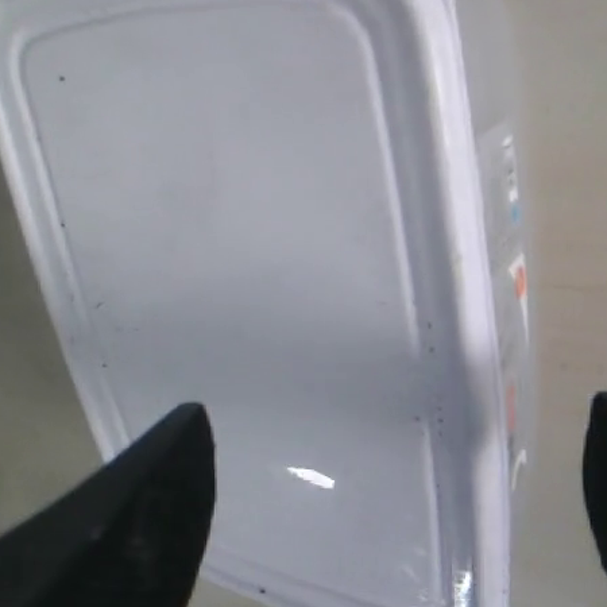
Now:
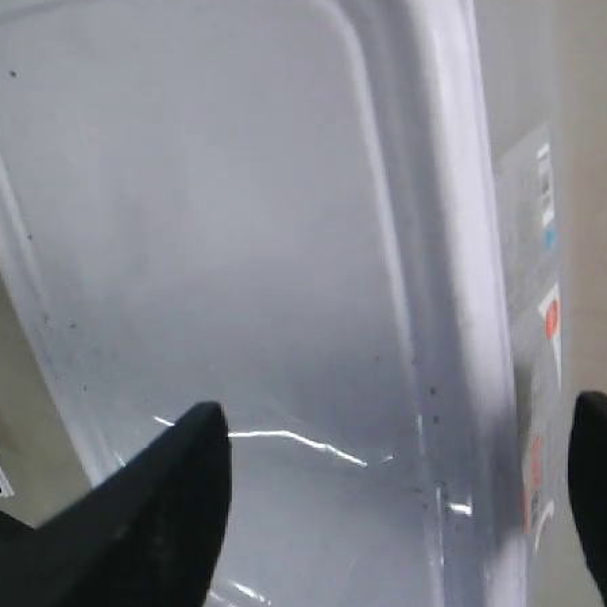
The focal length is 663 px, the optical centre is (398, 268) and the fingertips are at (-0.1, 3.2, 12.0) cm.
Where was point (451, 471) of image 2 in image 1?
[443, 396]
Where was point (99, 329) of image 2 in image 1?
[125, 307]
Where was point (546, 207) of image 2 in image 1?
[512, 187]
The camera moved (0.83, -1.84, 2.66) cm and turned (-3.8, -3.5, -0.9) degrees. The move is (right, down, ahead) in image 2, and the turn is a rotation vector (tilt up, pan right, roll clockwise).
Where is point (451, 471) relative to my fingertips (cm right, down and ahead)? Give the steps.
Same point in image 1: (443, 396)
Lens distortion: small
Without the rotation = (443, 396) rotated by (3.8, 3.5, 0.9) degrees = (482, 353)
Parallax in y = 353 - 471 = -118 px
Pixels from centre = 353 - 268 = 85 px
Depth = (focal length * move down - pixels from centre * move ahead) / parallax = (663 * (-1.84) - 85 * 2.66) / (-118) = (-1219.92 - 226.1) / (-118) = -1446.02 / (-118) = 12.3 cm
Right of the camera = (x - centre x) * depth / focal length = (451 - 398) * 12.3 / 663 = 1.0 cm
Down from the camera = (y - centre y) * depth / focal length = (471 - 268) * 12.3 / 663 = 3.8 cm
Offset = (right, down, depth) - fingertips = (1.0, 3.8, 12.3) - (-0.1, 3.2, 12.0) = (1.1, 0.6, 0.3) cm
Between the fingers? yes
